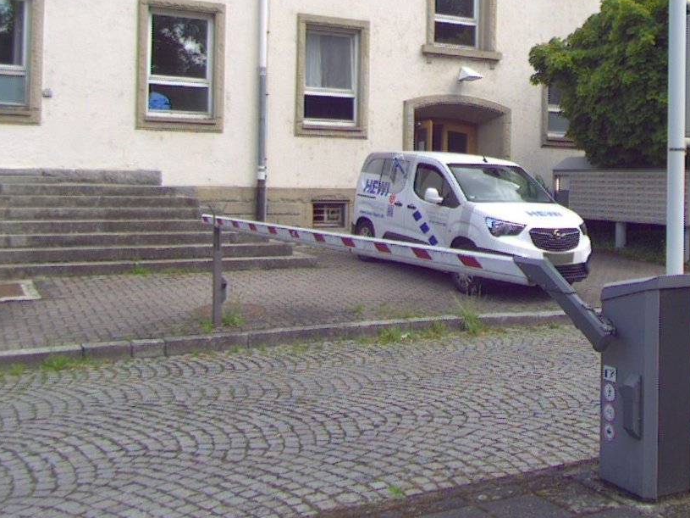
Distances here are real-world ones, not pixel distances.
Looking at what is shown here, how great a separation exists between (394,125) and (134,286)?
814 centimetres

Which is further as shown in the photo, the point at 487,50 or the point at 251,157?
the point at 487,50

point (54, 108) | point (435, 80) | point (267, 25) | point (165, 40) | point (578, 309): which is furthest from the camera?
point (165, 40)

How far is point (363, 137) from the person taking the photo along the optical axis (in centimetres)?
1664

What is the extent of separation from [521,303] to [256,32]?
794cm

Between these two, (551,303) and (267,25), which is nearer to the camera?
(551,303)

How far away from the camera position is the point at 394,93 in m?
16.9

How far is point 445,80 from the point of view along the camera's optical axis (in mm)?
17330

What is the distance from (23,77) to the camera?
14039 mm

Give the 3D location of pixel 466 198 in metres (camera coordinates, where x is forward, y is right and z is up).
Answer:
(10.93, 1.61, 0.76)

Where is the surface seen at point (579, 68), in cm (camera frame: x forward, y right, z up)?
(1430, 417, 324)

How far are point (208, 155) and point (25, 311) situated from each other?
6936 mm

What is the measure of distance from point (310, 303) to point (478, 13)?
10356 millimetres

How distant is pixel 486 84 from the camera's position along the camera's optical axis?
17.7 meters

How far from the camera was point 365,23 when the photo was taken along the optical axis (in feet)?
54.0

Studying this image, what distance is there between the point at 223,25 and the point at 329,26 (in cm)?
225

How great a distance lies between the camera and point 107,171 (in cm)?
1467

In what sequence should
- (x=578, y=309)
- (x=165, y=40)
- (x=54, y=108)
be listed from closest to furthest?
(x=578, y=309), (x=54, y=108), (x=165, y=40)

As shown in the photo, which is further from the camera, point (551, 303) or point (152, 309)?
point (551, 303)

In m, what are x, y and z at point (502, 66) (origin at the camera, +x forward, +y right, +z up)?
(17.85, 3.48, 4.06)

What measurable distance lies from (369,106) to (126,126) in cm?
473

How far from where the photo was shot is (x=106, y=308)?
9.09 meters

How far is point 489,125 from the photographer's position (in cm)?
1806
